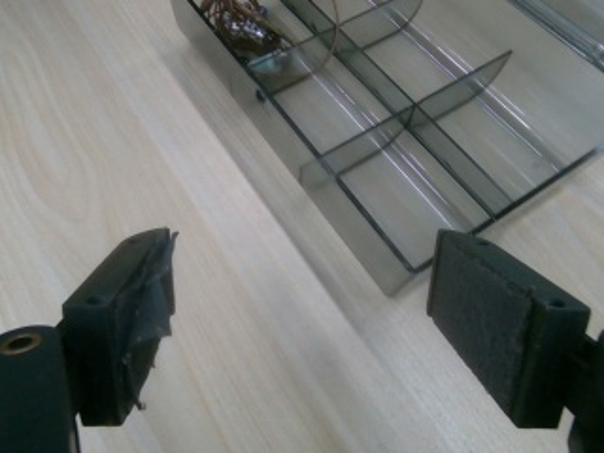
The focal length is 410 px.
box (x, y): <393, 133>
